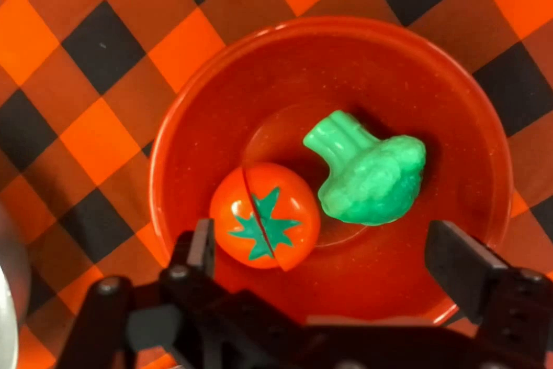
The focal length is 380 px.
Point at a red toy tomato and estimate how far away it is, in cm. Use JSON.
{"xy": [263, 211], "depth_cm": 19.5}
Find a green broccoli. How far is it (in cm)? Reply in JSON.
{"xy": [368, 193], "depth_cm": 18.0}
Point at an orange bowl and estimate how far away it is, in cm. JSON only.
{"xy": [316, 66], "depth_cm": 19.0}
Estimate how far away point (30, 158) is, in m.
0.26
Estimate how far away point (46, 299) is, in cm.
28.2
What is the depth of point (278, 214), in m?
0.20
